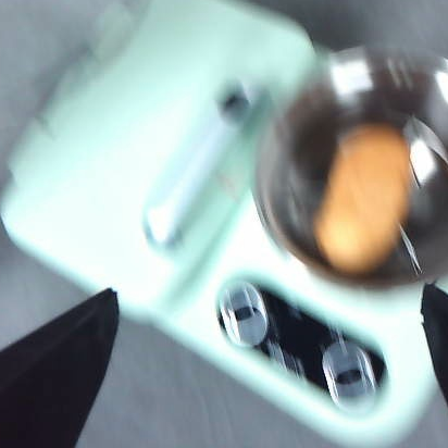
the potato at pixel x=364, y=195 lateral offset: Right: 5.6 centimeters
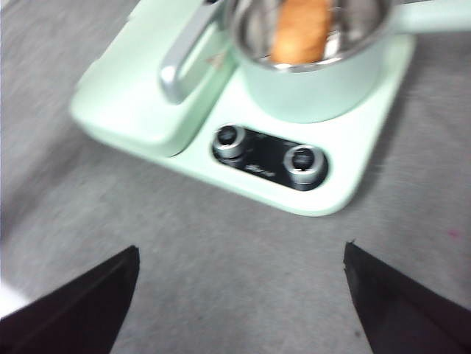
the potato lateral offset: Right: 5.3 centimeters
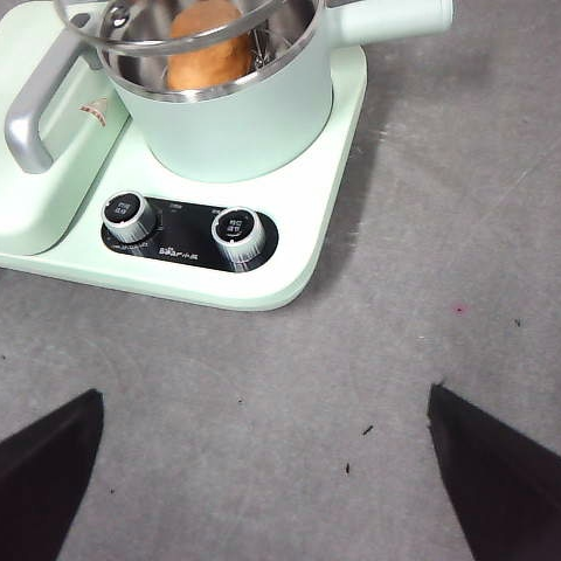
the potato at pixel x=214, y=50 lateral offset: Left: 3.3 centimeters
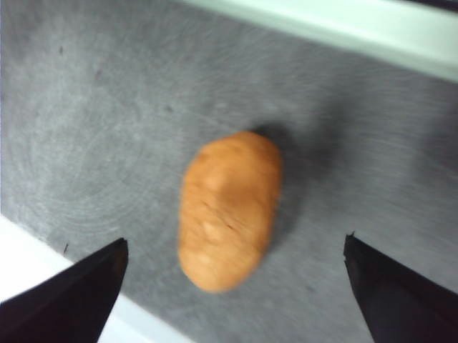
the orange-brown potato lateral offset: Left: 0.4 centimeters
